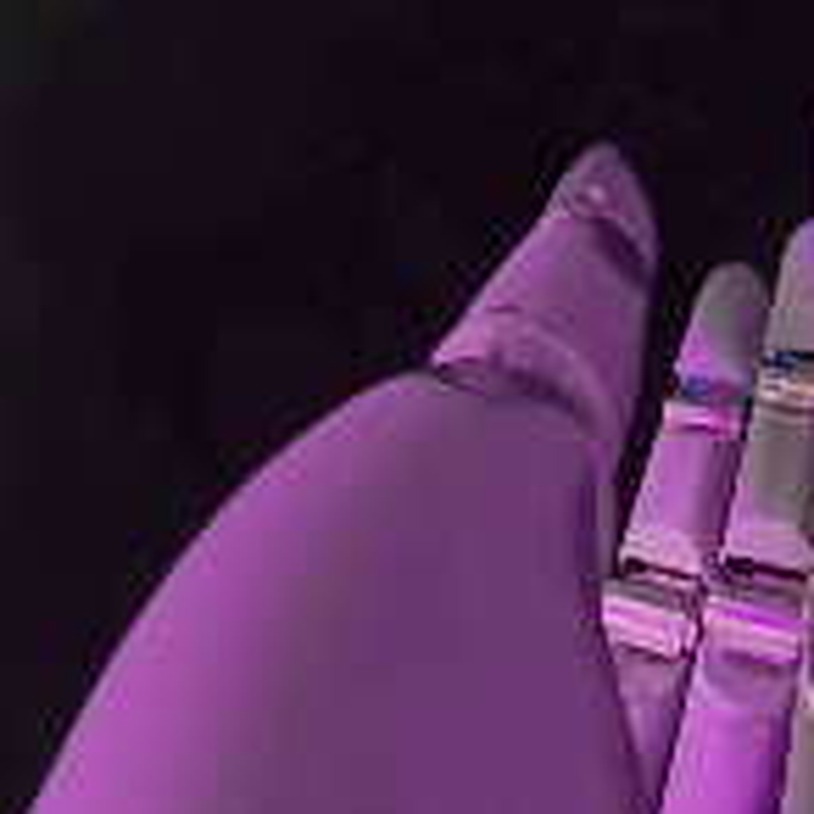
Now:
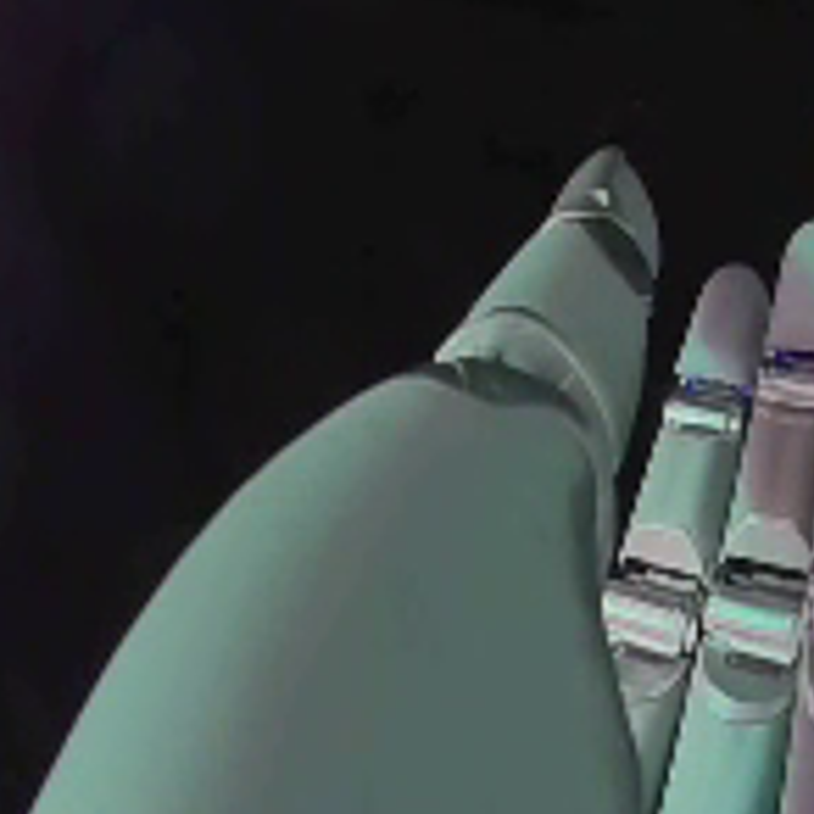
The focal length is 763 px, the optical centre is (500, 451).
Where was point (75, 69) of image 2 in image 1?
[67, 76]
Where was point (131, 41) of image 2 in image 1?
[122, 46]
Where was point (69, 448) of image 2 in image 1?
[71, 452]
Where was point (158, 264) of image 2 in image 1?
[156, 266]
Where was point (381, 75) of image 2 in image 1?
[373, 69]
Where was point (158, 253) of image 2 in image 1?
[156, 255]
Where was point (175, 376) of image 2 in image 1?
[175, 375]
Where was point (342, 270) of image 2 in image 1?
[339, 263]
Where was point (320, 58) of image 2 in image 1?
[312, 55]
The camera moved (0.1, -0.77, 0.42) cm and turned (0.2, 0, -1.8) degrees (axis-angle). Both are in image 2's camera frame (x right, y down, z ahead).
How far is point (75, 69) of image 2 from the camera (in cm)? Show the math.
In image 1: (67, 76)
Lens distortion: too large to triangulate
Estimated depth ≈ 81.7 cm
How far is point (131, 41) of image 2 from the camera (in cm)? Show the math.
In image 1: (122, 46)
Lens distortion: too large to triangulate
Estimated depth ≈ 80.2 cm
